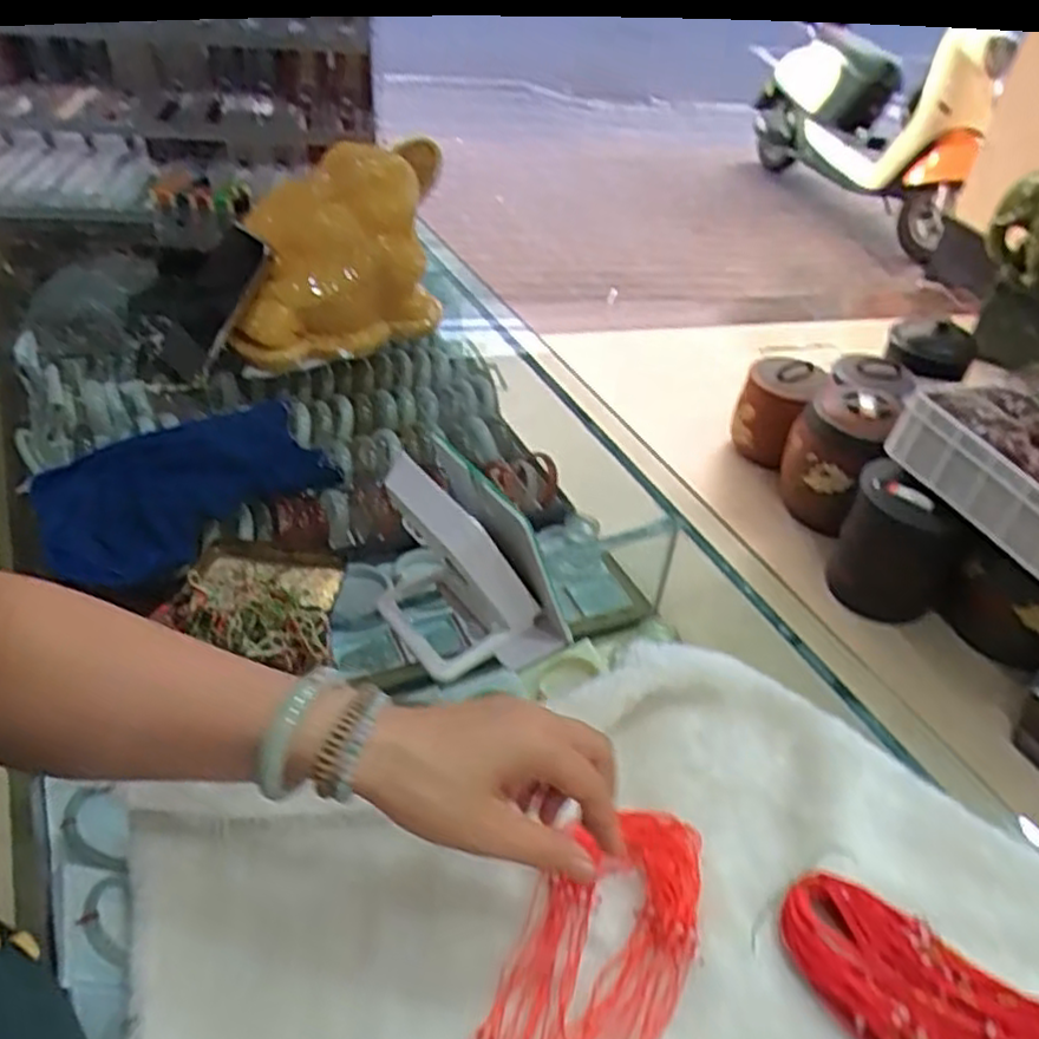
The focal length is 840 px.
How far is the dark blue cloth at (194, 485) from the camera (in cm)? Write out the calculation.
Opposite edges: (46, 568), (324, 454)
Real span ~ 26.9 cm
Span in the image = sqrt((324 - 46)**2 + (568 - 454)**2) = 300 px
Distance = focal length * real span / span in the image = 840 * 26.9 / 300 = 75.3 cm
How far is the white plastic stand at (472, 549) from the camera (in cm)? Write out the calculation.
Opposite edges: (437, 440), (524, 668)
Real span ~ 17.4 cm
Span in the image = sqrt((524 - 437)**2 + (668 - 440)**2) = 244 px
Distance = focal length * real span / span in the image = 840 * 17.4 / 244 = 59.9 cm
